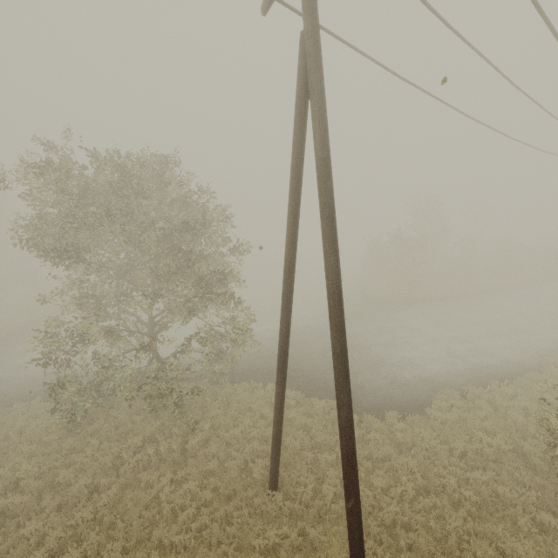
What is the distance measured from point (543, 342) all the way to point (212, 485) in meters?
20.1

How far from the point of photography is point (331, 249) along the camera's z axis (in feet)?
13.7

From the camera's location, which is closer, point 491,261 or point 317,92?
point 317,92

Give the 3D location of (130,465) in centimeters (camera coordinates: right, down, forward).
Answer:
(-502, 629, 943)

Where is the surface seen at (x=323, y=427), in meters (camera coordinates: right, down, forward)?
(1.70, 5.73, 10.75)

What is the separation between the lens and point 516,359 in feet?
49.9

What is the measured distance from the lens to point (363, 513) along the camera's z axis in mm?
7641

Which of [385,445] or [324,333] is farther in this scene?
[324,333]

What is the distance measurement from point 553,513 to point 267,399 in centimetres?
953

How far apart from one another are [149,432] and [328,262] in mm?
10757

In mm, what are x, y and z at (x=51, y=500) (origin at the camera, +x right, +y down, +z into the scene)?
(-6926, 6766, 8508)

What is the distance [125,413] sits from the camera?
12180 millimetres

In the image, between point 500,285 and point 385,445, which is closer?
point 385,445

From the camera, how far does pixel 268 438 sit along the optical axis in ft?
34.9

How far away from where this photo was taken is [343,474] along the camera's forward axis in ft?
15.6

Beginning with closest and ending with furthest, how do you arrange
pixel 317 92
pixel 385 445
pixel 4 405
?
1. pixel 317 92
2. pixel 385 445
3. pixel 4 405

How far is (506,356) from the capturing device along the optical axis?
51.4 ft

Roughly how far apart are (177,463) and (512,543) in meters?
9.74

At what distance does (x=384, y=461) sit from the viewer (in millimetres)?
9422

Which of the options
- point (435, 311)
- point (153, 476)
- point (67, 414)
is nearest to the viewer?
point (153, 476)

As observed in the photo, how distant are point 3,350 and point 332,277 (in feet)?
97.3

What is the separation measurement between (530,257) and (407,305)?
22266mm

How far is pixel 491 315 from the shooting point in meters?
22.0
